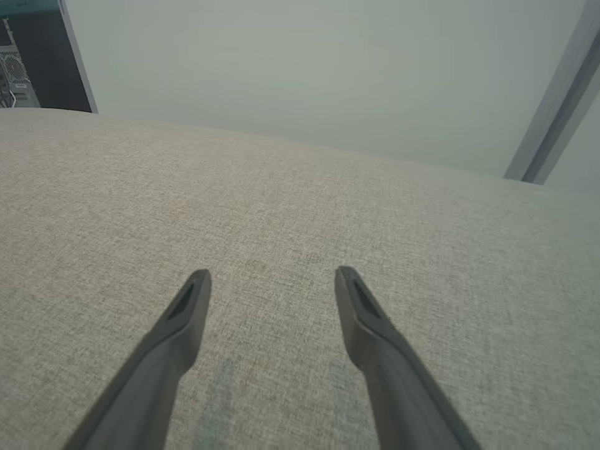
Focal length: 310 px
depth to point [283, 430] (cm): 10.8
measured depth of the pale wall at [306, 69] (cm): 58.6
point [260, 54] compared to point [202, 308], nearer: point [202, 308]
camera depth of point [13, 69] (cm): 101.8
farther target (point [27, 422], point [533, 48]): point [533, 48]
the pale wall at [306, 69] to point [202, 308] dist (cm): 58.4
